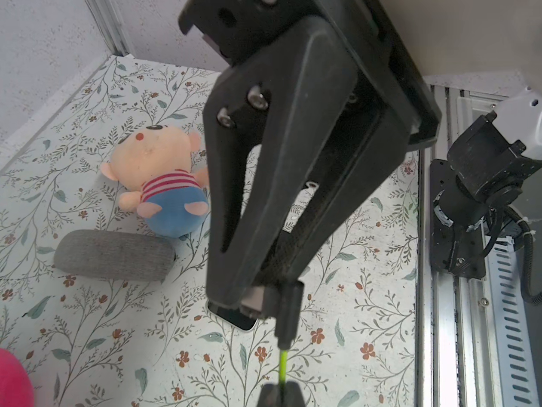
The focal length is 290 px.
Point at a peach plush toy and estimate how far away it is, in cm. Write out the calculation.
Position in the image: (148, 164)
Edge pixels: (137, 129), (191, 231)
Size in the image = sqrt((191 - 137)^2 + (231 - 129)^2) = 115 px
Real size ≈ 15.6 cm
Distance from the camera = focal length * real size / size in the image = 290 * 15.6 / 115 = 39.3 cm
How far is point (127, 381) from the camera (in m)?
0.34
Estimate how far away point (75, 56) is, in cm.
62.2
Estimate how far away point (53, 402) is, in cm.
32.7
